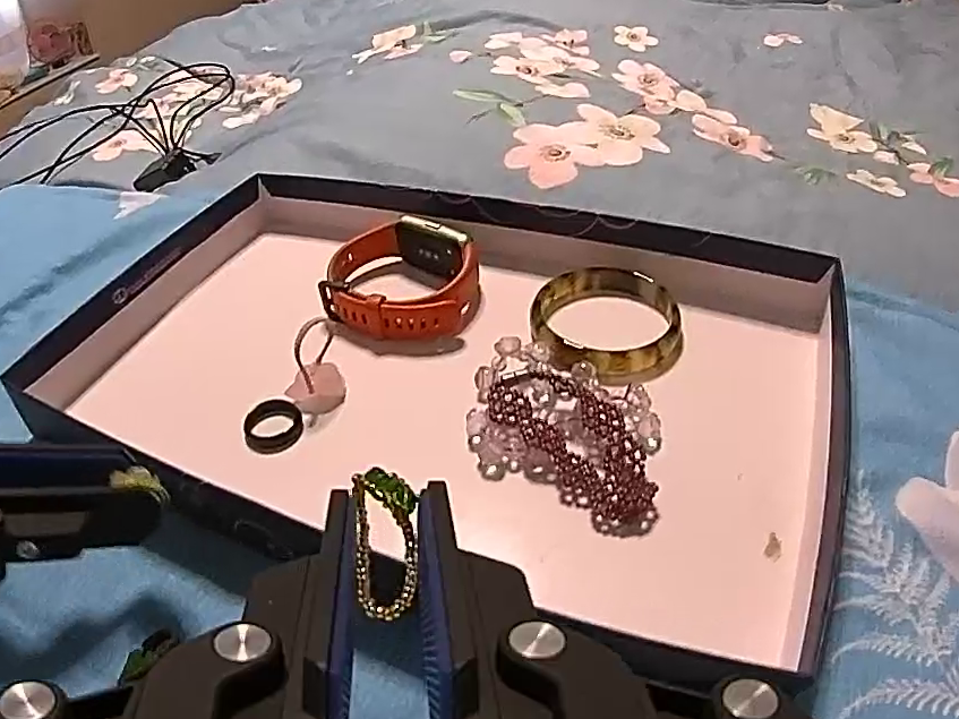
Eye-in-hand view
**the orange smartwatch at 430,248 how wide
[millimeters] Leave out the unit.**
70

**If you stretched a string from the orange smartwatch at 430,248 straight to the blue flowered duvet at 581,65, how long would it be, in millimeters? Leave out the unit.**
518

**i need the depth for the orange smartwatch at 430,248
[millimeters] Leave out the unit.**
314

